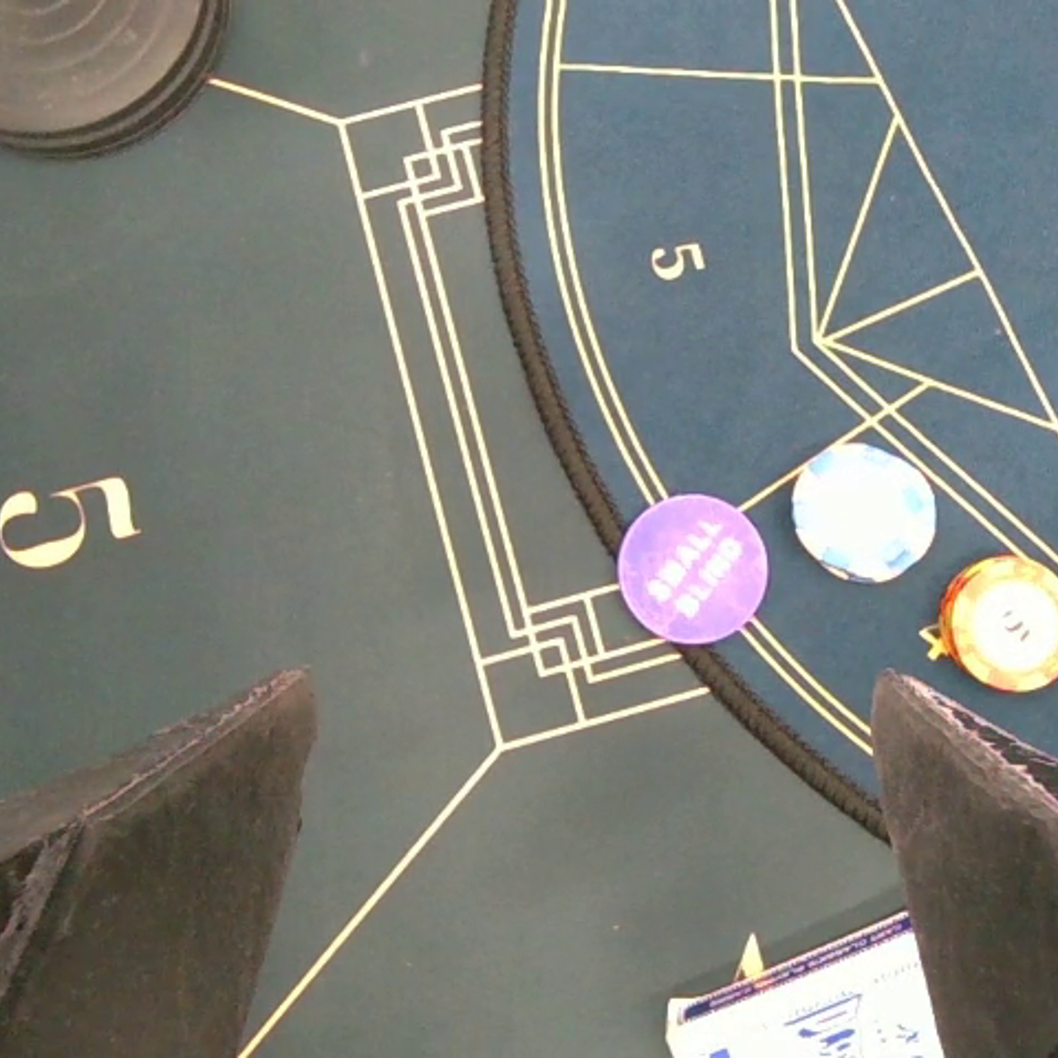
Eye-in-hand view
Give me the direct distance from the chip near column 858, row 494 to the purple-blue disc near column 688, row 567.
5.7 cm
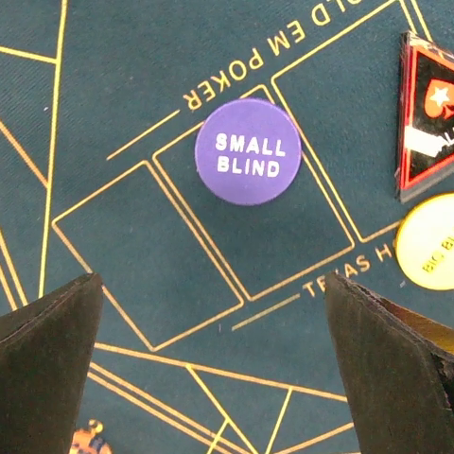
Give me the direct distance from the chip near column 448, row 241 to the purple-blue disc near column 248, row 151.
10.4 cm
